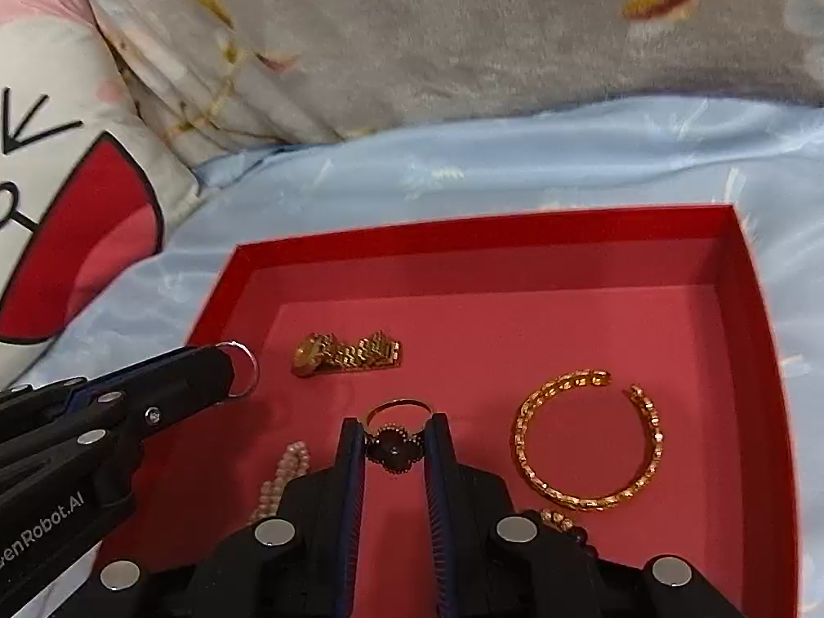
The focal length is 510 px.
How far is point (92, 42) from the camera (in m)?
0.355
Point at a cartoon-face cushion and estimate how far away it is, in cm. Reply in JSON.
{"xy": [10, 218], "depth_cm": 30.3}
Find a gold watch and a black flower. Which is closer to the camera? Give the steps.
Gold watch: at (348, 353), depth: about 24.4 cm
Black flower: at (393, 450), depth: about 11.9 cm
Comparison: 11.9 < 24.4
Closer to the camera: black flower
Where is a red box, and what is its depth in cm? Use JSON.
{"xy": [474, 233], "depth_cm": 21.7}
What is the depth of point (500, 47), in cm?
26.8
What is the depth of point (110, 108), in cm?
35.4
